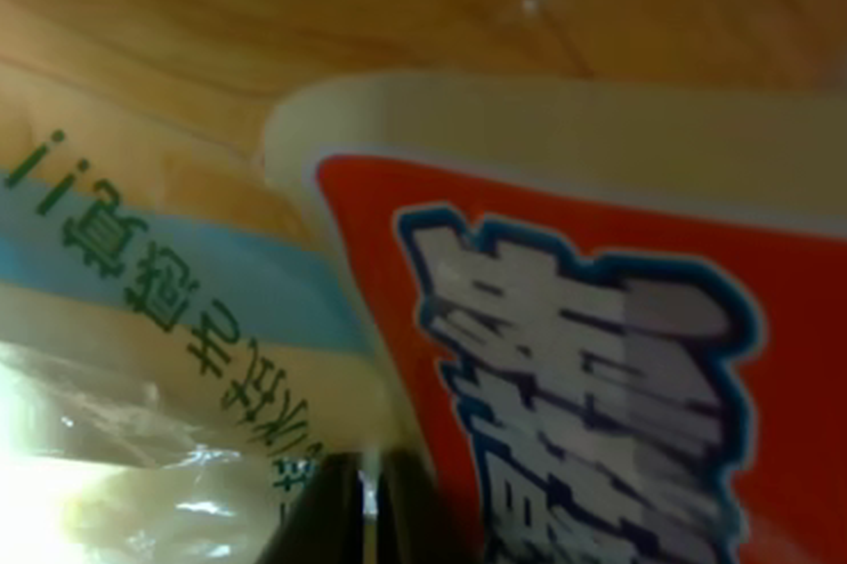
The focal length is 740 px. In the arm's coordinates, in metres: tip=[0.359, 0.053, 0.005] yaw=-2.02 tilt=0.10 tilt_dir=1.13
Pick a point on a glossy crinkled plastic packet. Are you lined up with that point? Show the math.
Glossy crinkled plastic packet: at (665, 51)
Spot straight below the gripper: (375, 431)
Gap right in the picture ~ 0.034 m
Gap up in the picture ~ 0.052 m
Picture right, in the arm's axes = (cos(yaw), sin(yaw)) = (cos(-2.02), sin(-2.02)) = (-0.434, -0.901)
Picture up, in the arm's axes = (-sin(yaw), cos(yaw)) = (0.901, -0.434)
Move = gap right * picture right + gap up * picture up = 0.034 * (-0.434, -0.901) + 0.052 * (0.901, -0.434) = (0.032, -0.053) m
Target = tip + move = (0.359, 0.053) + (0.032, -0.053) = (0.391, 0.000) m
Distance to move = sqrt(0.032**2 + (-0.053)**2) = 0.062 m
Lined up (within 0.02 m)? 0.062 >= 0.02, so no
